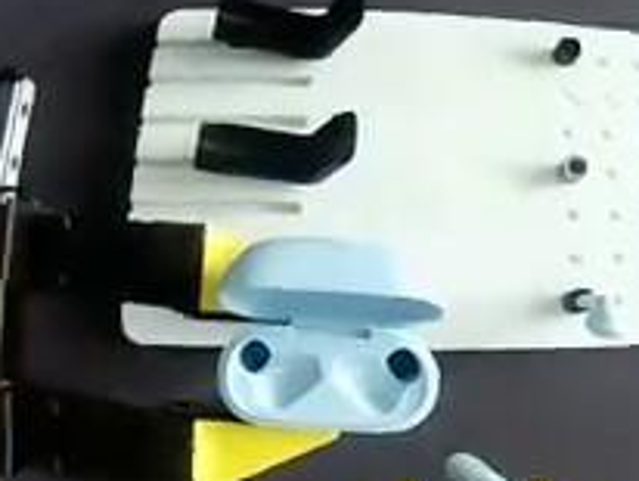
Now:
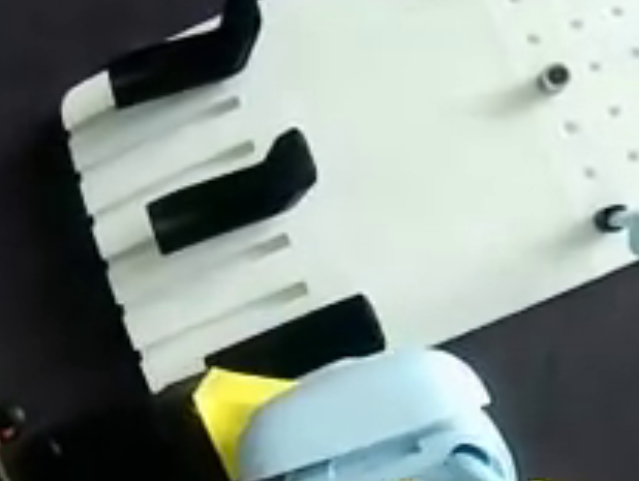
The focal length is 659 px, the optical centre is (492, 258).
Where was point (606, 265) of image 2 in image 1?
[563, 340]
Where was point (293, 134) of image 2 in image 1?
[347, 116]
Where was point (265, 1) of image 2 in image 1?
[367, 13]
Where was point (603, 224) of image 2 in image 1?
[569, 304]
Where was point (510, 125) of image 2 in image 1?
[523, 193]
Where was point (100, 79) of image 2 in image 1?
[206, 13]
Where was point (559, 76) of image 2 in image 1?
[578, 168]
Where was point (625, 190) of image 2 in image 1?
[599, 283]
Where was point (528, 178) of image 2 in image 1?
[523, 242]
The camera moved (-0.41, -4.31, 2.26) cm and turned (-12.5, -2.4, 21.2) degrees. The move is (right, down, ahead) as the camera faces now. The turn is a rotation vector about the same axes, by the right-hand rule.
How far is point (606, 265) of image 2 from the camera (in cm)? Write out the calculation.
Match in image 1: (563, 340)
Lens distortion: small
Without the rotation = (563, 340) rotated by (12.5, 2.4, -21.2) degrees = (589, 162)
Shift in y = 162 - 265 = -103 px
Pixels from centre = 162 - 258 = -96 px
Depth = (focal length * move down - pixels from centre * move ahead) / shift = (659 * (-4.31) - (-96) * 2.26) / (-103) = (-2840.29 - (-216.96)) / (-103) = -2623.33 / (-103) = 25.5 cm
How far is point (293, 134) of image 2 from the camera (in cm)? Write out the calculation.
Match in image 1: (347, 116)
Lens distortion: too large to triangulate
Depth: about 21.1 cm
